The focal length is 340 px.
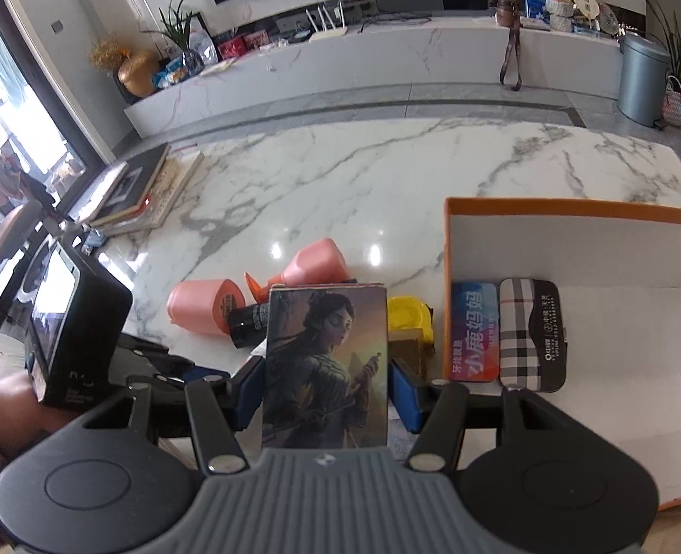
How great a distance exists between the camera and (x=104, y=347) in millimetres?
139

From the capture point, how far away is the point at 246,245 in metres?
0.44

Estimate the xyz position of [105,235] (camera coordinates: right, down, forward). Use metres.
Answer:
(-0.468, -0.087, 0.564)

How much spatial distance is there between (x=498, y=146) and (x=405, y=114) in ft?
3.38

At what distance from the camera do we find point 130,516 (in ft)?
0.12

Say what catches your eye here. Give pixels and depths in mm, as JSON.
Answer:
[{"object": "plaid case", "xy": [532, 337], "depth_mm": 250}, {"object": "blue-and-red pack", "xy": [475, 333], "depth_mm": 273}, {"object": "orange box", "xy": [562, 210], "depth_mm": 216}]

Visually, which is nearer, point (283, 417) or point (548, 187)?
point (283, 417)

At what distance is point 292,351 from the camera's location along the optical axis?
13.7 centimetres

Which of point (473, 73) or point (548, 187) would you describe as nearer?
point (548, 187)

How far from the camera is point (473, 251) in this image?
27.3 cm

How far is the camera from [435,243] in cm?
36.6

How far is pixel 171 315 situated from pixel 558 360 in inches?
15.09

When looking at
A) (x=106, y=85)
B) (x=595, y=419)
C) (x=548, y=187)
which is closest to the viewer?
(x=595, y=419)

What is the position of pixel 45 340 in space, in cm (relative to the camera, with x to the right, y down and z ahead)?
(-15.3, 3.2, 12.6)

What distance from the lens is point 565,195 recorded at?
0.36 m

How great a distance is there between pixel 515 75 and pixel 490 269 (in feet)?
5.11

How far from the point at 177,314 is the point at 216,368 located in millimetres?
72

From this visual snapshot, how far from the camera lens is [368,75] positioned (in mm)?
1532
